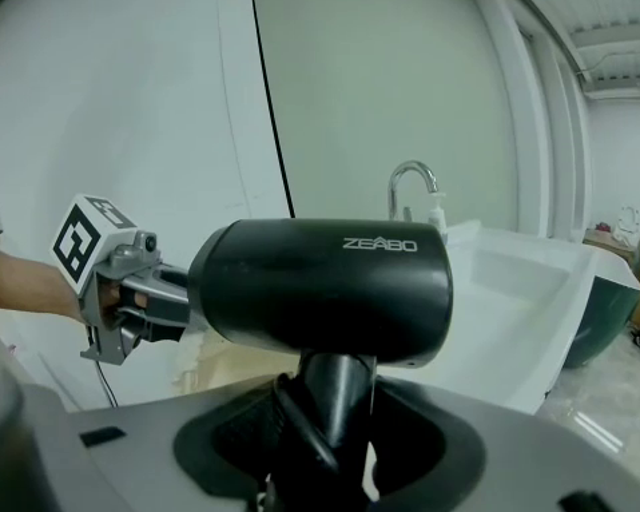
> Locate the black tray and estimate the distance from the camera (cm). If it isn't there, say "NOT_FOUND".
NOT_FOUND
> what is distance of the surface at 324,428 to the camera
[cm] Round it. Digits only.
7
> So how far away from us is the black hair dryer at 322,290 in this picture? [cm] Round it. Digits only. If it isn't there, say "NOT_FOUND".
9
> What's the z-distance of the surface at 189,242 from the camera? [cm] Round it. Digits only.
46
